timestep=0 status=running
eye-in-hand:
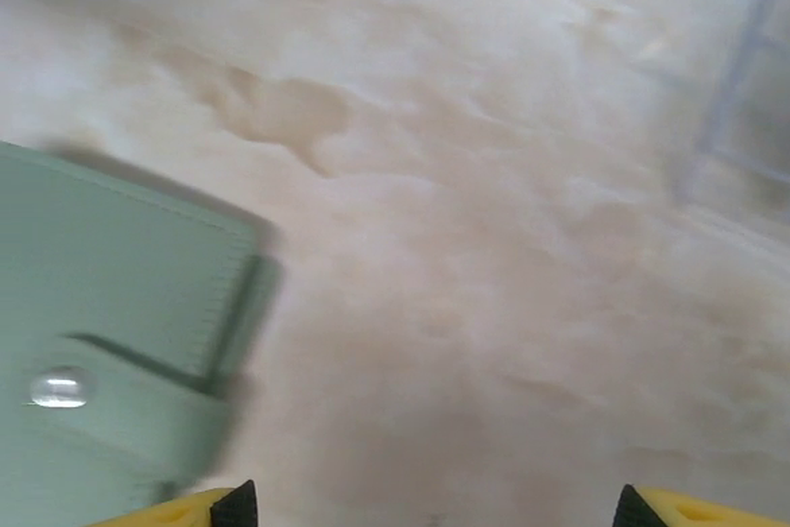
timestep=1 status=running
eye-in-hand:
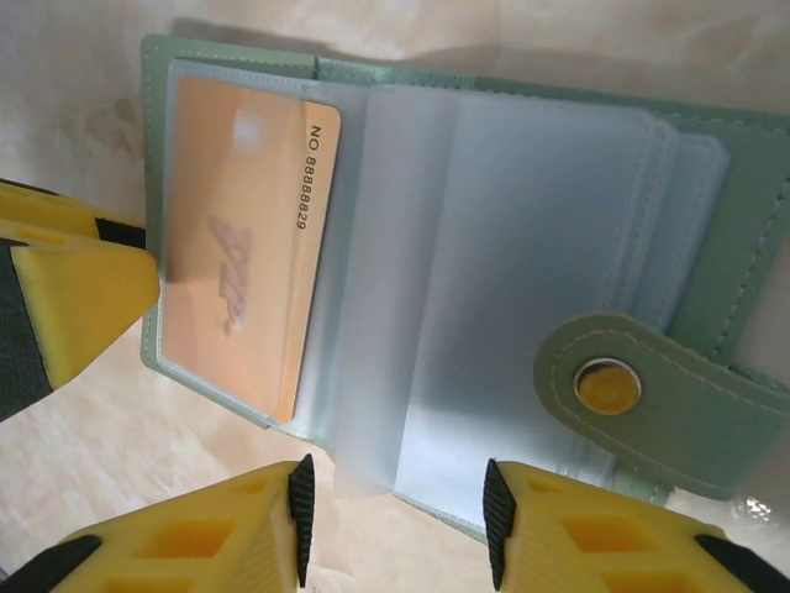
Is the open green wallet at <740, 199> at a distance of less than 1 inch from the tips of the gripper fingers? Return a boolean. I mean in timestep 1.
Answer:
False
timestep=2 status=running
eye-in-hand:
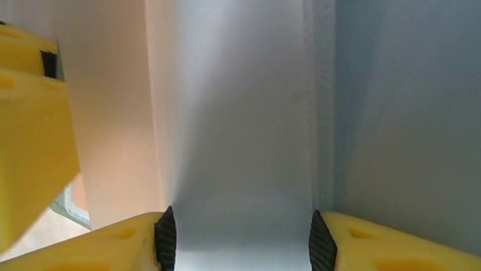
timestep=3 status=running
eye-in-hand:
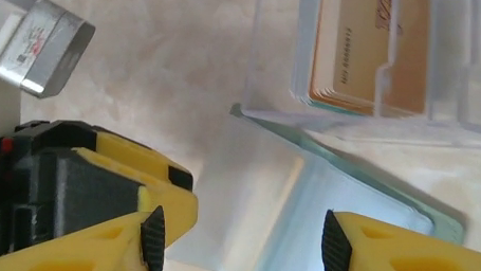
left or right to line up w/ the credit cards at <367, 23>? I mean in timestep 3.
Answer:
Right.
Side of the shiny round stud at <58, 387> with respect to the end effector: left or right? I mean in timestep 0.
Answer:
Left.
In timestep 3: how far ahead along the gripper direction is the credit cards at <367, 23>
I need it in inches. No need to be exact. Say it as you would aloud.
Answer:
Four inches.
